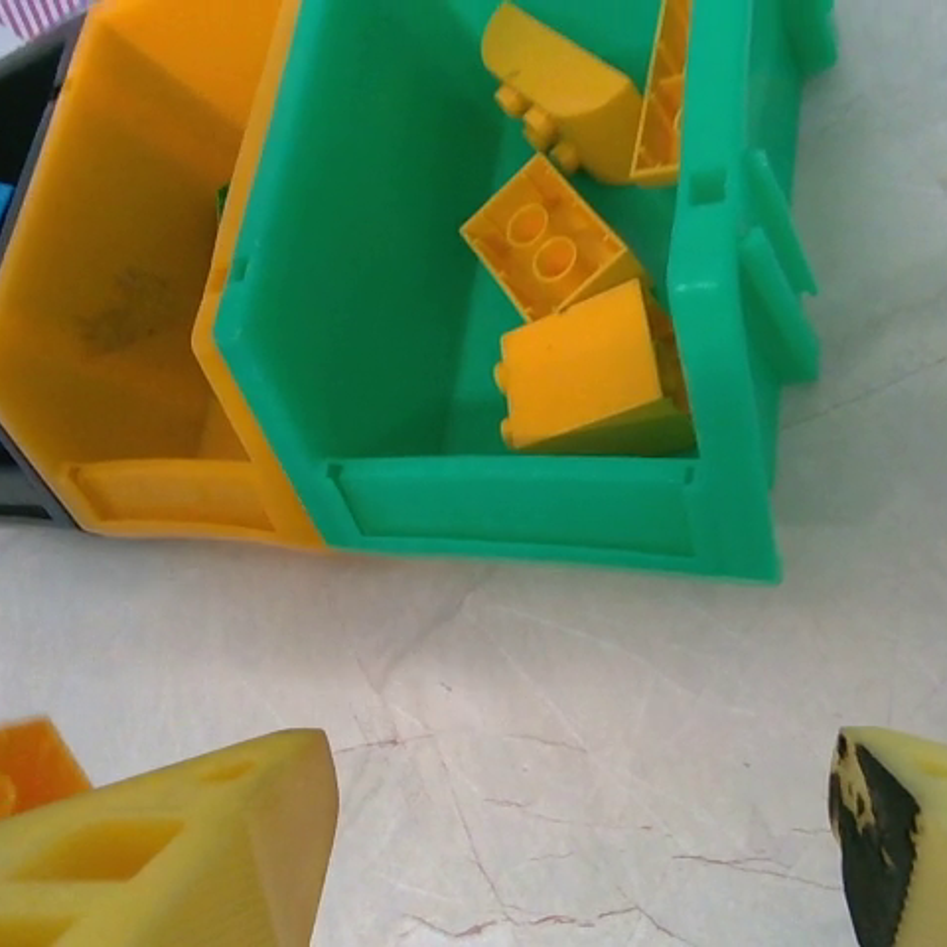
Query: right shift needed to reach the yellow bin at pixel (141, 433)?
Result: No
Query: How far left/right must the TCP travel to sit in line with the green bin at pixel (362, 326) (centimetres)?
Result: Left: 5.6 cm
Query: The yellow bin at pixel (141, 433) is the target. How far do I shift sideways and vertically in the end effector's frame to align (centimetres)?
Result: Left: 15.6 cm / down: 3.6 cm
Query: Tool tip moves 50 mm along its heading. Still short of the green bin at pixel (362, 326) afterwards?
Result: Yes
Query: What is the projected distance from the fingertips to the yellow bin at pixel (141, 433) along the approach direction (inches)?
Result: 7.3 in
